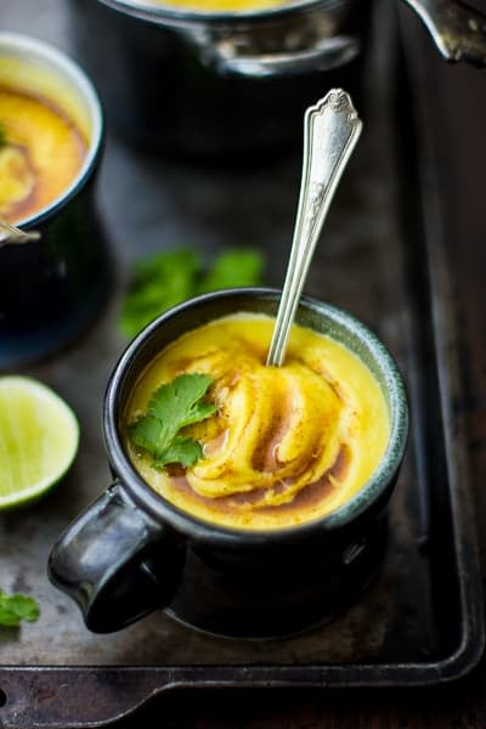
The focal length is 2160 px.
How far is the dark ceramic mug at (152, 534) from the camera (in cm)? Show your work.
Edges: (48, 559), (407, 406)
Real span across the line of sight ≈ 12.9 cm
Span in pixels = √((407 − 48)² + (559 − 406)²) = 390 px
Distance from the camera = focal length × real span / span in pixels = 2160 × 12.9 / 390 = 71.4 cm
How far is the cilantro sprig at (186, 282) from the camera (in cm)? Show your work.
Edges: (120, 315), (262, 254)
Real span across the line of sight ≈ 6.0 cm
Span in pixels = √((262 − 120)² + (315 − 254)²) = 155 px
Distance from the camera = focal length × real span / span in pixels = 2160 × 6.0 / 155 = 83.6 cm
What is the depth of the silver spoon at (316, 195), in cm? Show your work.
Edges: (324, 97), (282, 363)
Real span across the line of sight ≈ 9.1 cm
Span in pixels = √((324 − 282)² + (363 − 97)²) = 269 px
Distance from the camera = focal length × real span / span in pixels = 2160 × 9.1 / 269 = 73.1 cm
